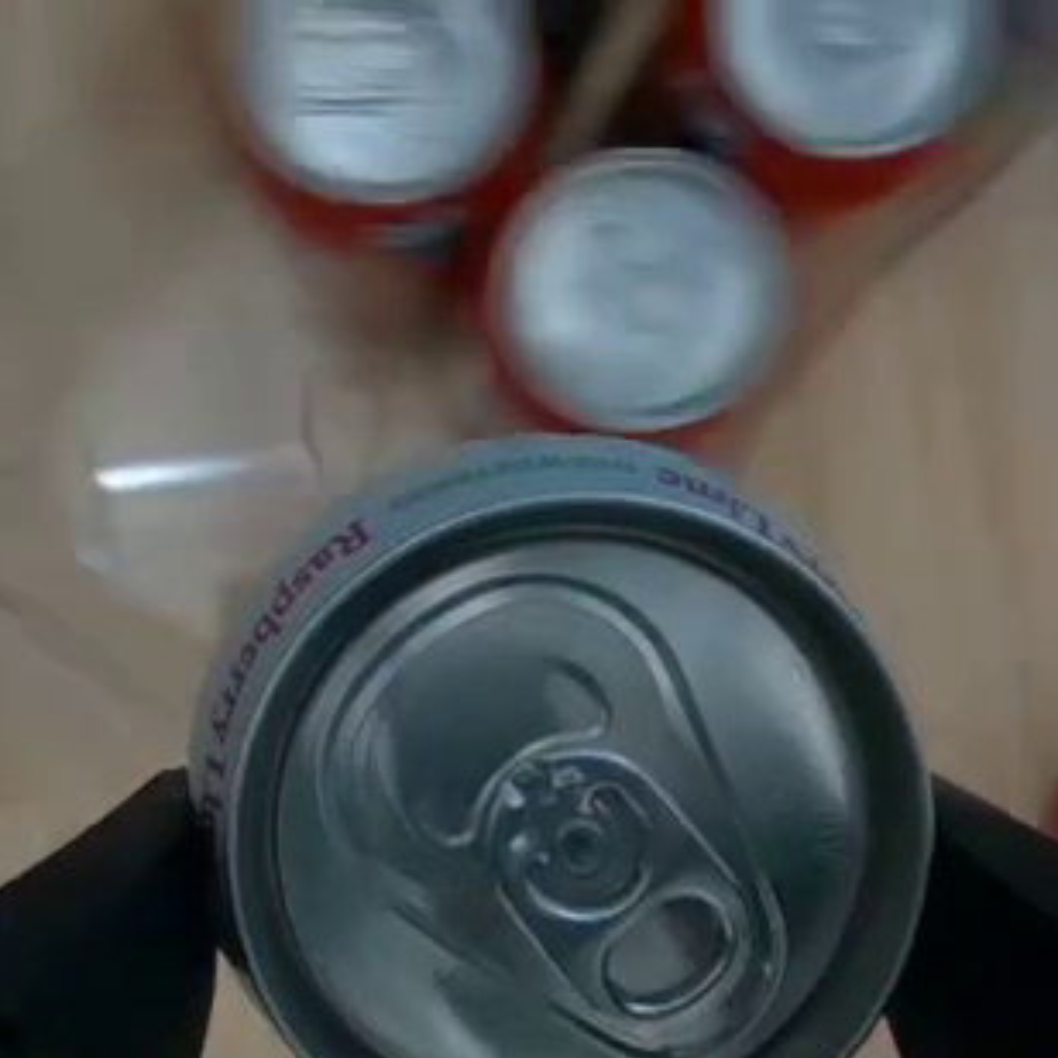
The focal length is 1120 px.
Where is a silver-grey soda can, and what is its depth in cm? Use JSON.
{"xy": [561, 771], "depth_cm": 8.6}
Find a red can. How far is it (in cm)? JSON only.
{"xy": [386, 87], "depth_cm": 20.8}
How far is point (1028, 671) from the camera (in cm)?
35.3
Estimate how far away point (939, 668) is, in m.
0.351
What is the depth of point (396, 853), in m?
0.087
